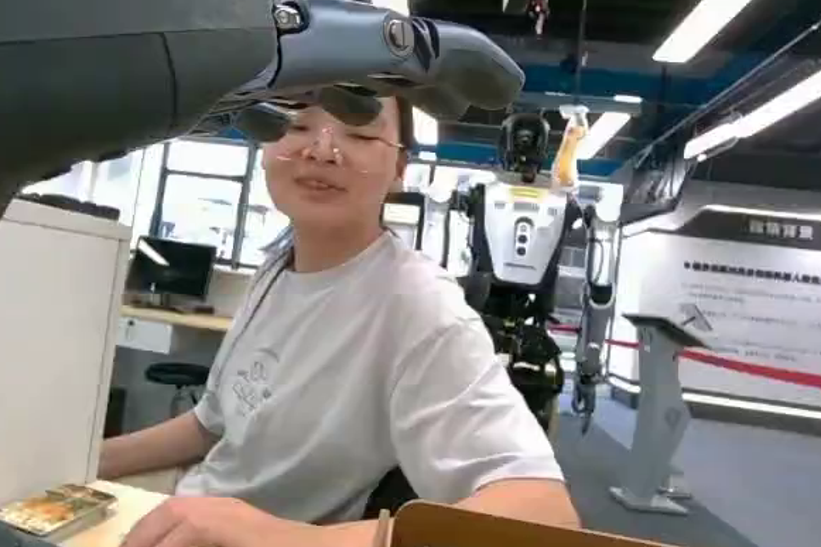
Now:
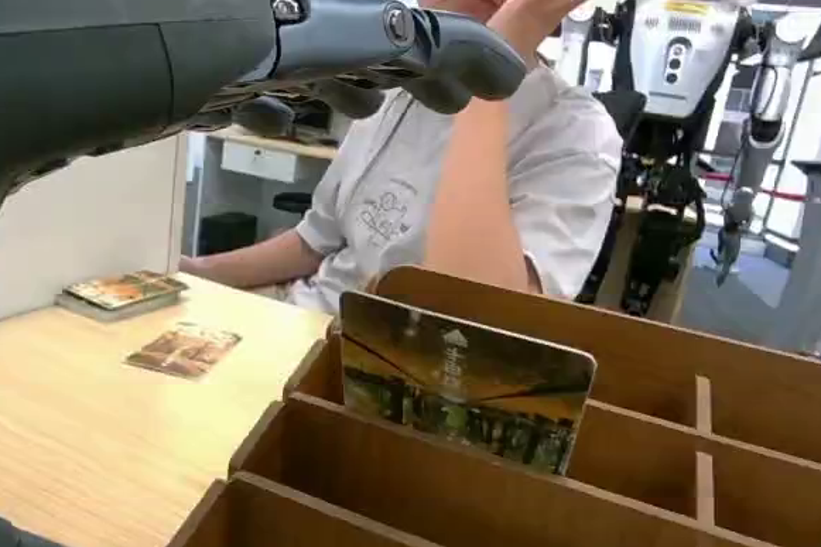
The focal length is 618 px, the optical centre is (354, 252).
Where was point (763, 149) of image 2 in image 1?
[602, 309]
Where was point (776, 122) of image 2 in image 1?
[608, 286]
